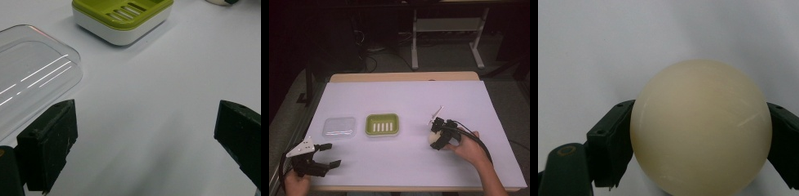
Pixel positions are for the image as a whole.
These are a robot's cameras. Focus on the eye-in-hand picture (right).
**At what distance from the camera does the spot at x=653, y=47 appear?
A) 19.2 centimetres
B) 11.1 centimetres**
B)

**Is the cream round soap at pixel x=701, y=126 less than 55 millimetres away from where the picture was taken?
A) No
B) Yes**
A)

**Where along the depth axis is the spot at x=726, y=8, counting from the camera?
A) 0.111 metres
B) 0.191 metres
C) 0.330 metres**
A)

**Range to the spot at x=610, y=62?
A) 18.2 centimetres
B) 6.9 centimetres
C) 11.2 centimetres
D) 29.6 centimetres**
C)

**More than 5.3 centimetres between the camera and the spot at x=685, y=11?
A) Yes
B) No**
A)

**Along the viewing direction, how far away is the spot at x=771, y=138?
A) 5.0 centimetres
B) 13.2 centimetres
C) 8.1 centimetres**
C)

